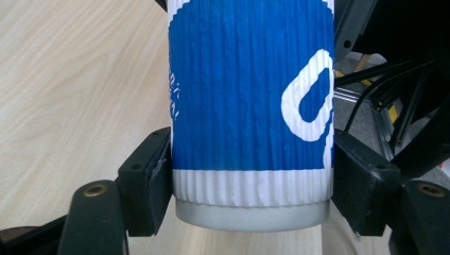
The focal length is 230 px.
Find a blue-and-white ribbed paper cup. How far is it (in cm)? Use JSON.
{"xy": [251, 50], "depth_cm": 6.1}
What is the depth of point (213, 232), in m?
0.17
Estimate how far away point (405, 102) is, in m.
1.07
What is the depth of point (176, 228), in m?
0.17
